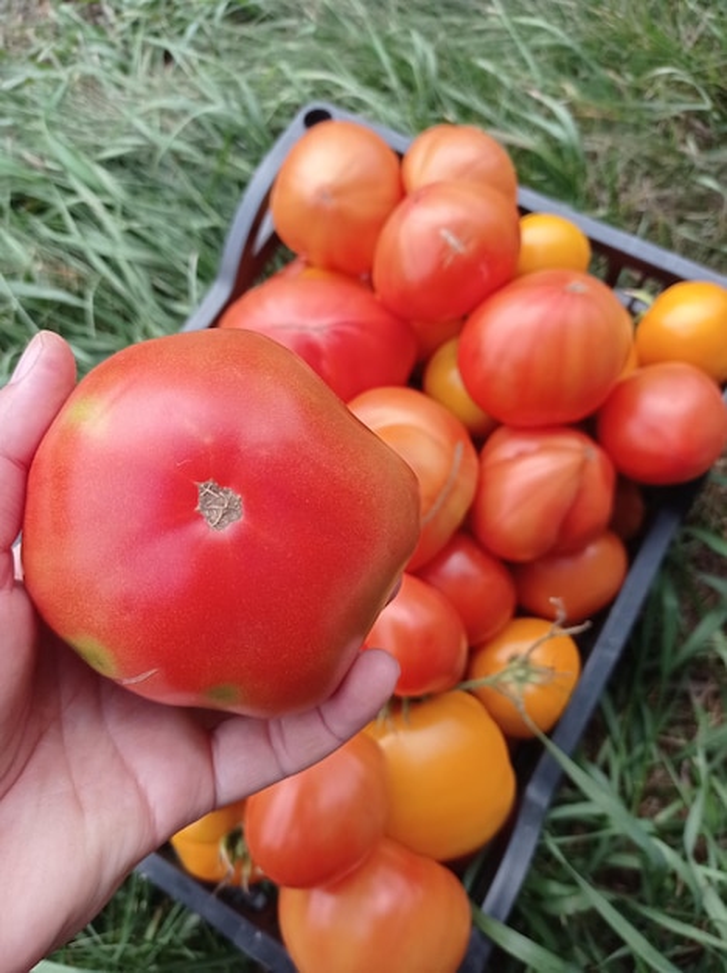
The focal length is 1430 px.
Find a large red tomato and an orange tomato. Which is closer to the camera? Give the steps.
Large red tomato: at (216, 524), depth ~ 45.1 cm
Orange tomato: at (424, 457), depth ~ 60.2 cm
Depths: 45.1 < 60.2
Answer: large red tomato
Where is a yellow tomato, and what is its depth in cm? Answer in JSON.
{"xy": [445, 774], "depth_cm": 60.6}
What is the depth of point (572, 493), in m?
0.62
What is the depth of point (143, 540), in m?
0.45
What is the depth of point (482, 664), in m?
0.66
